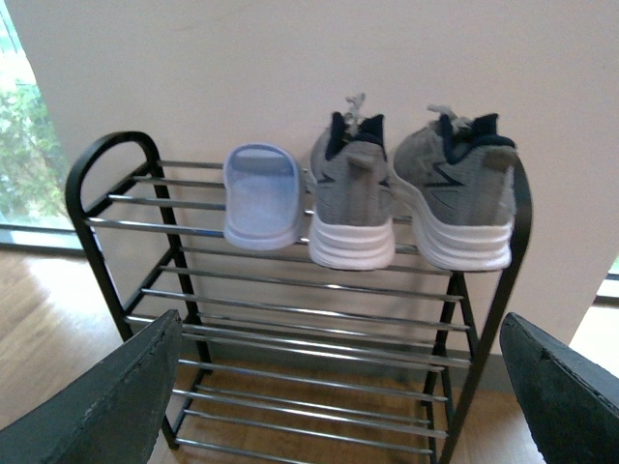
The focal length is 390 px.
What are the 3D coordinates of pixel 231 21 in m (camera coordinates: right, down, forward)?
(-0.098, -0.271, 0.481)

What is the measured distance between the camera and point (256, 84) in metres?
0.52

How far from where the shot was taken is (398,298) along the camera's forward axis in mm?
684

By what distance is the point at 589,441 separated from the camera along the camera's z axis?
0.07m

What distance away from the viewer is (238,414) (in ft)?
2.69

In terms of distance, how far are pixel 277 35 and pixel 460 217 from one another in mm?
333

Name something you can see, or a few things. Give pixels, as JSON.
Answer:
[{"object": "shoe rack", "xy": [291, 318]}]

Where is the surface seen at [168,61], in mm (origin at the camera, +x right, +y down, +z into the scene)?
(-191, -238, 518)

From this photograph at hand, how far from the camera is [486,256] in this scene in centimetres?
31.6

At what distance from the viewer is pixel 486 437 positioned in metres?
0.75

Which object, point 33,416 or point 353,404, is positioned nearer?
point 33,416

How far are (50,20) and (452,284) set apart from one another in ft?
2.25

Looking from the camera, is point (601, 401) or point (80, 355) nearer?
point (601, 401)

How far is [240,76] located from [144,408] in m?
0.51

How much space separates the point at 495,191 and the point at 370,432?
64.7 cm

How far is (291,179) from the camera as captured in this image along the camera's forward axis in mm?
459

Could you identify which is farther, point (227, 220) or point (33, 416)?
point (227, 220)

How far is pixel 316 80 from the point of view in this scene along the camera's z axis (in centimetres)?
50.1
